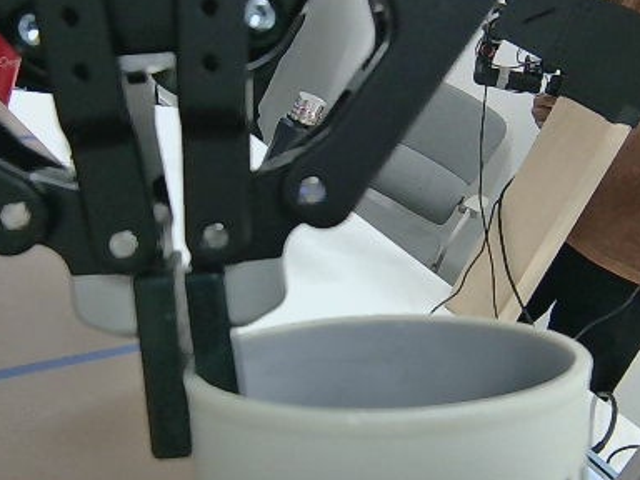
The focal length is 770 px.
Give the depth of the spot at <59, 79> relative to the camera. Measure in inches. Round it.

roughly 5 in

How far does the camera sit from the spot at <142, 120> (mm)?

roughly 146 mm

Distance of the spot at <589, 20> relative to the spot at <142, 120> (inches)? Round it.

roughly 44 in

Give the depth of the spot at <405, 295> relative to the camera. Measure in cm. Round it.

roughly 128 cm

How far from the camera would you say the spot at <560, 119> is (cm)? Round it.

roughly 117 cm

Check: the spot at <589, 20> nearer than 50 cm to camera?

no

